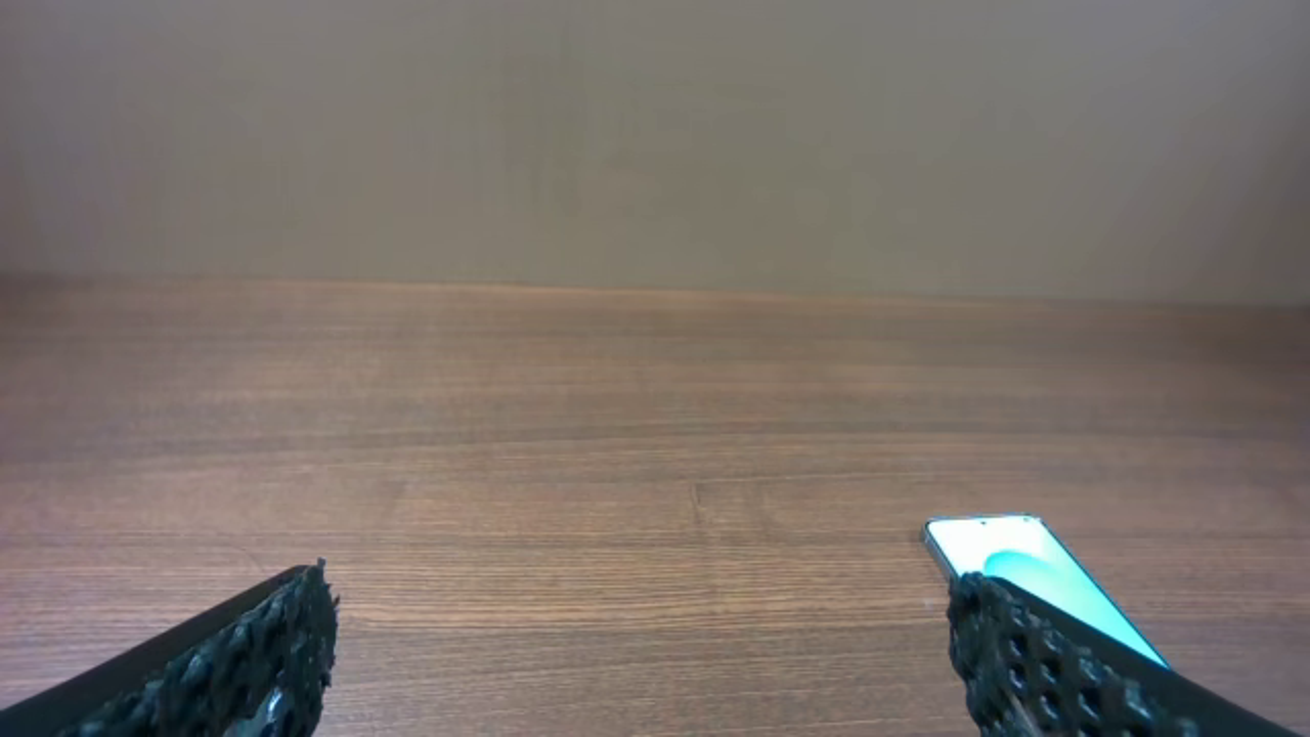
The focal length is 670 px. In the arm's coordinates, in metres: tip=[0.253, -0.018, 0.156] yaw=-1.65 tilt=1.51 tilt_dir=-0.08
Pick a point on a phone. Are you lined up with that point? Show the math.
Phone: pixel (1003, 545)
Spot straight below the gripper: below the image
Offset right in the image ≈ 0.194 m
Offset up in the image ≈ 0.192 m
Image right, in the arm's axes = (cos(yaw), sin(yaw)) = (cos(-1.65), sin(-1.65)) = (-0.079, -0.997)
Image up, in the arm's axes = (-sin(yaw), cos(yaw)) = (0.997, -0.079)
Move = offset right × image right + offset up × image up = 0.194 × (-0.079, -0.997) + 0.192 × (0.997, -0.079) = (0.176, -0.209) m
New position = tip + move = (0.253, -0.018) + (0.176, -0.209) = (0.429, -0.227) m
Distance to move = √(0.176² + (-0.209)²) = 0.273 m
Lined up (within 0.02 m)? 0.273 ≥ 0.02, so no
